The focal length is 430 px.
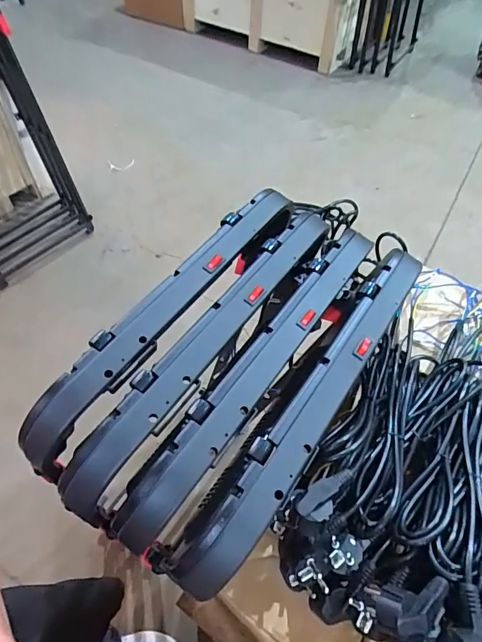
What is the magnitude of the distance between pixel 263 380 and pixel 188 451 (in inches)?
4.05

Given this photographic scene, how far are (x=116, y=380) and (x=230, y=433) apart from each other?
13.2cm

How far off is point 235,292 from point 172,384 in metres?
0.135

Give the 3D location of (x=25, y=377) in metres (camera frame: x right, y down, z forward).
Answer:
(-0.798, 0.210, 1.595)

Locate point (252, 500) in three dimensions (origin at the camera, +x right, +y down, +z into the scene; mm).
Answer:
(10, 158, 380)

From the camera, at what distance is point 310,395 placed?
1.428 feet

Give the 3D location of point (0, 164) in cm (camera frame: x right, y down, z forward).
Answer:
(-109.6, -71.3, 195.8)

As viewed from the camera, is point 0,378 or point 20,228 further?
point 20,228

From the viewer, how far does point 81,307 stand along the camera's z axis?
5.602ft

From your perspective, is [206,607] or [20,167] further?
[20,167]

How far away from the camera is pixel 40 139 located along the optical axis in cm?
188.6

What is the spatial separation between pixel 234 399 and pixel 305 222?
261 mm

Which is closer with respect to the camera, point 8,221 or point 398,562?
point 398,562

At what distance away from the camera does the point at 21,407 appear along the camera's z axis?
152.6 centimetres

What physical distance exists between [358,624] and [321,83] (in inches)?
104.97

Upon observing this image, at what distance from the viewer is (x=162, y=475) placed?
15.64 inches

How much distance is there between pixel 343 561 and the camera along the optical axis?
402 millimetres

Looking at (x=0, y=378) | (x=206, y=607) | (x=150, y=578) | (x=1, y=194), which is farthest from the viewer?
(x=1, y=194)

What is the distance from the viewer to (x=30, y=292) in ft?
5.972

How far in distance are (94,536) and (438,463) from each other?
3.835ft

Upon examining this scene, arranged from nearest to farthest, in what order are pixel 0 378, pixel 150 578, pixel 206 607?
pixel 206 607 < pixel 150 578 < pixel 0 378

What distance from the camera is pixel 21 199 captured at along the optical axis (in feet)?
6.958

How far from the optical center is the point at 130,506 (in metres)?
0.398
